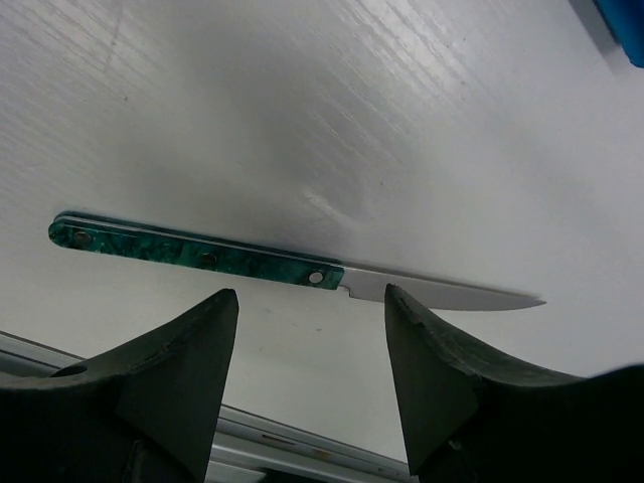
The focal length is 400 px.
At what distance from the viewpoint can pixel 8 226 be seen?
14.5 cm

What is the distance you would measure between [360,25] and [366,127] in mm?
34

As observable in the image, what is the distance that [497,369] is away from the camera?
7.3 cm

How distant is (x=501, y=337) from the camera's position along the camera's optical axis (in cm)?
23.9

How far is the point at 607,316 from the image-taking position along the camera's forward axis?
0.809 feet

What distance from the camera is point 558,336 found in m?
0.250

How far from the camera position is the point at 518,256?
202 millimetres

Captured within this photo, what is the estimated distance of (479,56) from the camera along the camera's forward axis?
0.140m

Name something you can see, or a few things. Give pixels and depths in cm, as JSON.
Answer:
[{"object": "knife", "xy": [262, 264], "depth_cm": 17.0}, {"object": "table", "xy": [201, 181], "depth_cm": 14.9}]

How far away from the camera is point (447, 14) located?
0.130 metres

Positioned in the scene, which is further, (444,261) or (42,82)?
(444,261)

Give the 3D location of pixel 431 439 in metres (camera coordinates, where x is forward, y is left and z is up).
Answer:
(0.088, -0.024, -0.043)

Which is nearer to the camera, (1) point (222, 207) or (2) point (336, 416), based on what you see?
(1) point (222, 207)

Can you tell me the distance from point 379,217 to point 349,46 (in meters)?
0.070

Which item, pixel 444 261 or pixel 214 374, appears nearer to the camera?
pixel 214 374

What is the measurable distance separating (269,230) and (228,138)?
42 mm

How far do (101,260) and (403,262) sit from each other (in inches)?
5.18

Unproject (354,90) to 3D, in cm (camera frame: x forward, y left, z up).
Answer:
(13.9, -1.1, 5.4)
